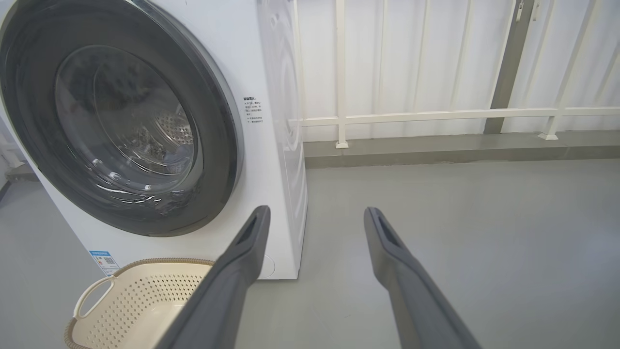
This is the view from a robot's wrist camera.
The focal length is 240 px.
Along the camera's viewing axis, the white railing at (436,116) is one hundred twenty-seven centimetres out.
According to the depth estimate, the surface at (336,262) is seventy centimetres from the camera.
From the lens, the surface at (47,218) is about one hundred two centimetres away.
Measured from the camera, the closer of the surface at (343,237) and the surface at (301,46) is the surface at (343,237).
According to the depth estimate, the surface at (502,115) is one hundred twenty-six centimetres from the camera.
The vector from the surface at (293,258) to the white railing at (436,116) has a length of one hundred twelve centimetres.
